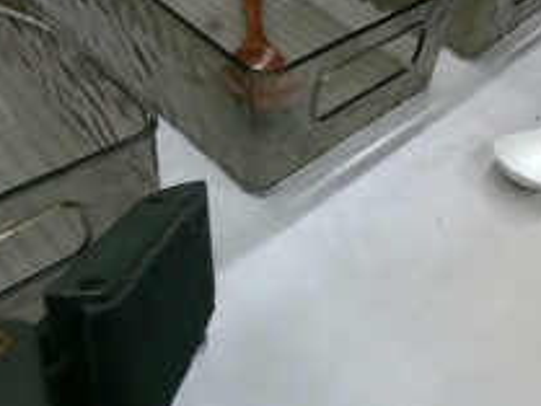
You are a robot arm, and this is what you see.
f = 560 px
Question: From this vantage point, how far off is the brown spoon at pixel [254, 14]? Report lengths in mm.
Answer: 375 mm

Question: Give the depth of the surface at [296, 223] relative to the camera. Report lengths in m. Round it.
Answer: 0.28 m

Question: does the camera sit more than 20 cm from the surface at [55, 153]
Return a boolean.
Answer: true

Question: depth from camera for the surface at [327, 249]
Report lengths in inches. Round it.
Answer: 11 in

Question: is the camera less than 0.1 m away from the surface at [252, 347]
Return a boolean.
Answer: false

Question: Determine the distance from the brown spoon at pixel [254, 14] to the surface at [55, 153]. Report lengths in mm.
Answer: 159 mm

